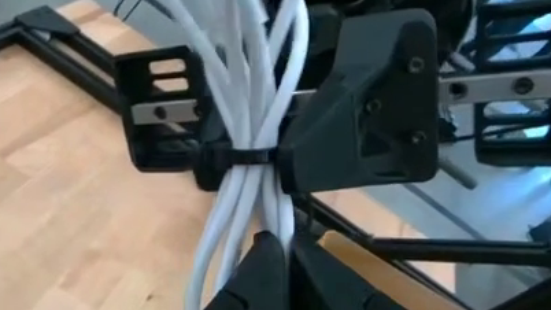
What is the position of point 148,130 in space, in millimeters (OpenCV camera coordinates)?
(-62, -12, 213)

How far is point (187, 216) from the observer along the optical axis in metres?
0.531

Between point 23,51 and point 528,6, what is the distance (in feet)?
1.943

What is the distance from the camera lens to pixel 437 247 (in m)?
0.552

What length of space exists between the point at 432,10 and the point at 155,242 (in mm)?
375

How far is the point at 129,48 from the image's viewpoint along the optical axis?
0.682 metres

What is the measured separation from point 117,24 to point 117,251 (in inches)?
16.35

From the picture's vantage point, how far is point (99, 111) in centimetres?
56.8

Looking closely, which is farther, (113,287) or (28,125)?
(28,125)

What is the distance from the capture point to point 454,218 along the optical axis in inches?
101.83

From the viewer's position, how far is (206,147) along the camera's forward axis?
4.67 inches

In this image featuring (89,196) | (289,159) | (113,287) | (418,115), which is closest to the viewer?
(289,159)

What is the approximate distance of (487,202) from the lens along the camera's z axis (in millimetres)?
2942

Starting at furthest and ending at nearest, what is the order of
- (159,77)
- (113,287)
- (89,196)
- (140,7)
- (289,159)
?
1. (140,7)
2. (89,196)
3. (113,287)
4. (159,77)
5. (289,159)

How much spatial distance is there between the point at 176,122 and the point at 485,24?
0.135 meters

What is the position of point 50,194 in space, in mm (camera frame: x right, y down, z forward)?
(-241, 42, 454)

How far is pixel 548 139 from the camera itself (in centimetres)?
16.6

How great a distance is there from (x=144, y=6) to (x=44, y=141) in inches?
86.34

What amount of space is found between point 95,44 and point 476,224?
101.27 inches

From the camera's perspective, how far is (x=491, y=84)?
0.160 m

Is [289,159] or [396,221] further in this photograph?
[396,221]

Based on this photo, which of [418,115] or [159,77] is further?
[159,77]

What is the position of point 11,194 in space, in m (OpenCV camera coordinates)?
(-0.271, 0.040, 0.432)
